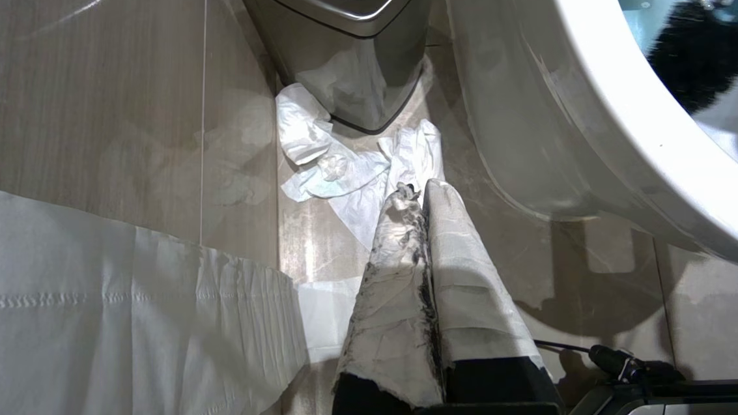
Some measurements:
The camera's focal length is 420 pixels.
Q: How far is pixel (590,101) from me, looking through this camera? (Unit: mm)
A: 233 mm
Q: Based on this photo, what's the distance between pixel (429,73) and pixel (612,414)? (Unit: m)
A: 0.57 m
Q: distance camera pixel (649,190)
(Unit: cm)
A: 22 cm
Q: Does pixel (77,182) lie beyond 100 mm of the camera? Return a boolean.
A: true
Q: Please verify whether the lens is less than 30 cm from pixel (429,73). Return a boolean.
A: false
